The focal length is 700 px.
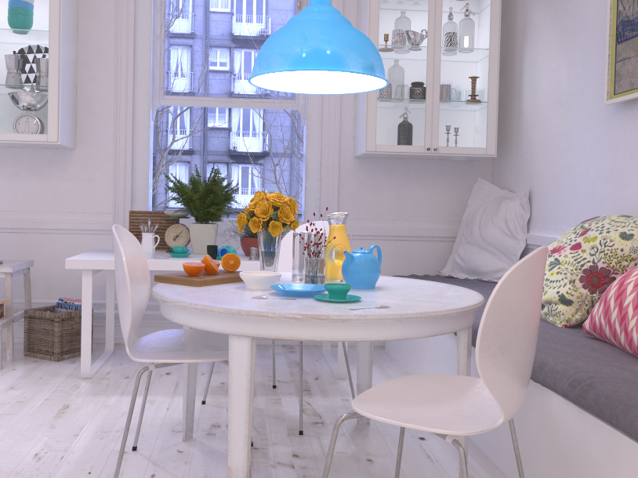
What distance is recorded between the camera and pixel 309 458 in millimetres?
2548

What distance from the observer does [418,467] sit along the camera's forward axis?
250 centimetres

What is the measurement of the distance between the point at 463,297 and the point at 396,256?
91.8 inches

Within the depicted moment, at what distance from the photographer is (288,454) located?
2586 mm

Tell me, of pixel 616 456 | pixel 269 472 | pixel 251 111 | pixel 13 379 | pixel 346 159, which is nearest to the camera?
pixel 616 456

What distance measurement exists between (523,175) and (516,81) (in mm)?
610

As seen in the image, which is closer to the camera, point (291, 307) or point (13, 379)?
point (291, 307)

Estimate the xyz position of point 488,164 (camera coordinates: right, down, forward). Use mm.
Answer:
(1136, -503, 4690)

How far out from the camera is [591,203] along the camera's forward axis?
3.39 metres

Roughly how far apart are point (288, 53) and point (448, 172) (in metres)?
2.34

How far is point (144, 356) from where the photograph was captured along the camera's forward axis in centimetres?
218

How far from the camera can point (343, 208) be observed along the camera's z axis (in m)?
4.60

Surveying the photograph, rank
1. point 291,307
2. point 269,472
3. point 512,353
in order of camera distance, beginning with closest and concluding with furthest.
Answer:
point 512,353 < point 291,307 < point 269,472

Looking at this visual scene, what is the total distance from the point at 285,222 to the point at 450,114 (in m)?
2.01

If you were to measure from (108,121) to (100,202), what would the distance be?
525mm

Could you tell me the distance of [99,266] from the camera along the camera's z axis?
3450mm

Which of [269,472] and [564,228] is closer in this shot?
[269,472]

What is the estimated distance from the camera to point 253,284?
93.2 inches

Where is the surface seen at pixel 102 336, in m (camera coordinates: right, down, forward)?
(-1.39, 0.63, 4.43)

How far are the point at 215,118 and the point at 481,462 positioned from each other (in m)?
5.88

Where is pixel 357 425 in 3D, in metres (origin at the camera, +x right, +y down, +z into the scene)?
(0.16, 0.78, 2.94)

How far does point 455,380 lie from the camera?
1958 mm

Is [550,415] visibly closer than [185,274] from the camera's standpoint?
Yes
